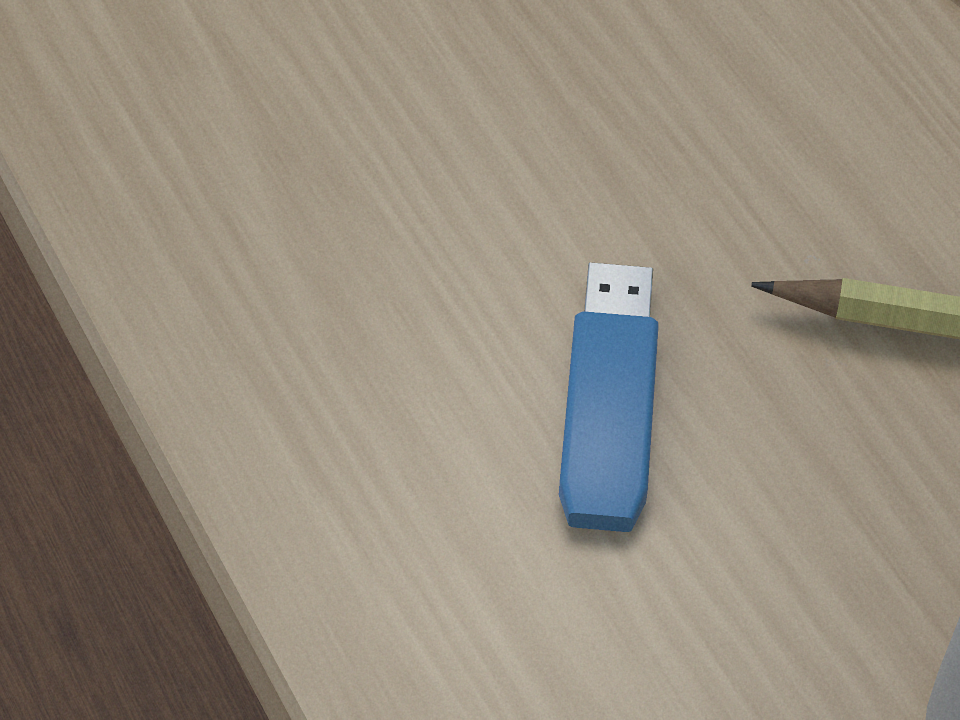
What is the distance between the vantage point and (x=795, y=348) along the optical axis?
418 millimetres

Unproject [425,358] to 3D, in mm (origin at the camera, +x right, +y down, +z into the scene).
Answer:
(-10, 0, 417)

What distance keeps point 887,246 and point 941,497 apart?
55mm

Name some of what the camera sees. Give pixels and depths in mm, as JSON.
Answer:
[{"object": "plug", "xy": [610, 401], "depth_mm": 403}]

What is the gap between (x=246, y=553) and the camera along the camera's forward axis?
394 mm

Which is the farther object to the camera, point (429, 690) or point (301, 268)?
point (301, 268)

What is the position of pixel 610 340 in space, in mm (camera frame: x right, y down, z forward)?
(23, -4, 410)

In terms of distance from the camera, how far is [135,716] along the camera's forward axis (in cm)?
107.8

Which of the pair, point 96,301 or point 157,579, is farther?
point 157,579

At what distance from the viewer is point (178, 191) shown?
0.44 m

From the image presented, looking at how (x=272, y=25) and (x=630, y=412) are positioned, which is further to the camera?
(x=272, y=25)

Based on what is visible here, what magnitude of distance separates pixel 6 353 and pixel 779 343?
0.83 m

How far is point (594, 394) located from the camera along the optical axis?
15.91 inches

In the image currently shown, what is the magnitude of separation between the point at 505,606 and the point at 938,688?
7.3 cm

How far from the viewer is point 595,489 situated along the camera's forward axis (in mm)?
394

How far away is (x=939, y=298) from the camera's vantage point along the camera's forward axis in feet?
1.35

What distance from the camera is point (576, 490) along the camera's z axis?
0.39 m

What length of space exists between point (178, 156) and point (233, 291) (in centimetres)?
3.4
